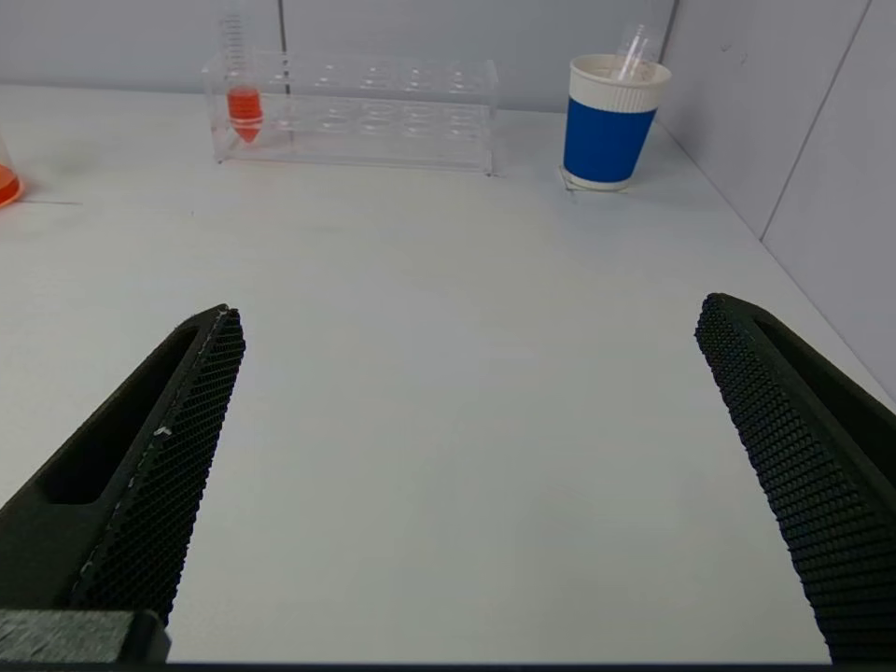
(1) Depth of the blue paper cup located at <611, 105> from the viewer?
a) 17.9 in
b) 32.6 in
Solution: a
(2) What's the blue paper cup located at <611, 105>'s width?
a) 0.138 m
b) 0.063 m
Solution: b
